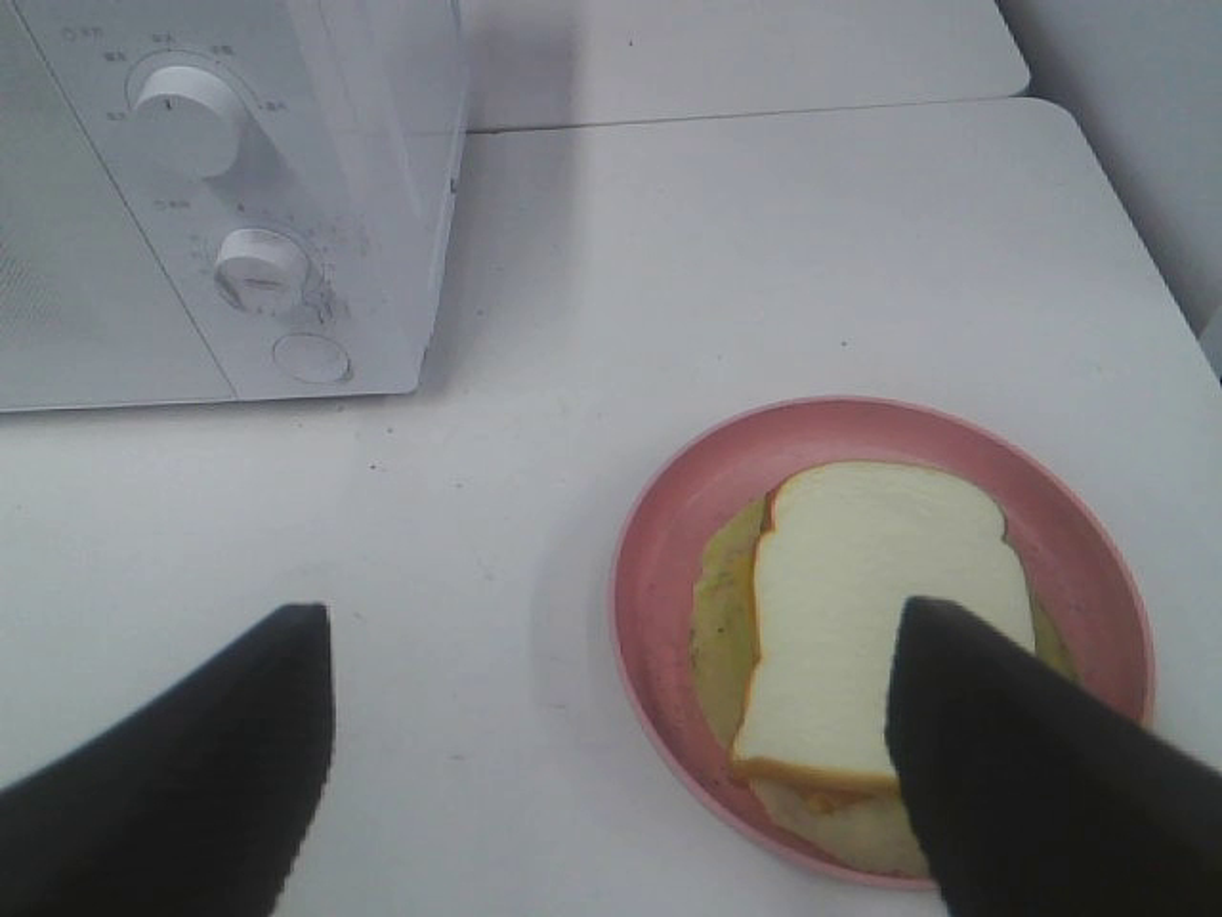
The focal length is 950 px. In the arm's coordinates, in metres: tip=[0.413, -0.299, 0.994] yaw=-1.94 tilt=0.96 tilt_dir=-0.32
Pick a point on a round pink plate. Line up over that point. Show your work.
Round pink plate: at (669, 554)
Spot straight below the gripper: below the image
Gap right in the image ≈ 0.017 m
Gap up in the image ≈ 0.146 m
Image right, in the arm's axes = (cos(yaw), sin(yaw)) = (cos(-1.94), sin(-1.94)) = (-0.361, -0.933)
Image up, in the arm's axes = (-sin(yaw), cos(yaw)) = (0.933, -0.361)
Move = gap right · image right + gap up · image up = 0.017 · (-0.361, -0.933) + 0.146 · (0.933, -0.361) = (0.130, -0.069) m
Target = tip + move = (0.413, -0.299) + (0.130, -0.069) = (0.543, -0.368) m
Length of the move = √(0.130² + (-0.069)²) = 0.147 m
Lined up before moving (within 0.02 m)? 0.147 ≥ 0.02, so no
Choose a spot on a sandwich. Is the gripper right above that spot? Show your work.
Sandwich: at (860, 595)
Spot straight below the gripper: below the image
Gap right in the image ≈ 0.085 m
Gap up in the image ≈ 0.105 m
Image right, in the arm's axes = (cos(yaw), sin(yaw)) = (cos(-1.94), sin(-1.94)) = (-0.361, -0.933)
Image up, in the arm's axes = (-sin(yaw), cos(yaw)) = (0.933, -0.361)
Move = gap right · image right + gap up · image up = 0.085 · (-0.361, -0.933) + 0.105 · (0.933, -0.361) = (0.067, -0.117) m
Target = tip + move = (0.413, -0.299) + (0.067, -0.117) = (0.480, -0.416) m
Length of the move = √(0.067² + (-0.117)²) = 0.135 m
Lined up (within 0.02 m)? 0.135 ≥ 0.02, so no
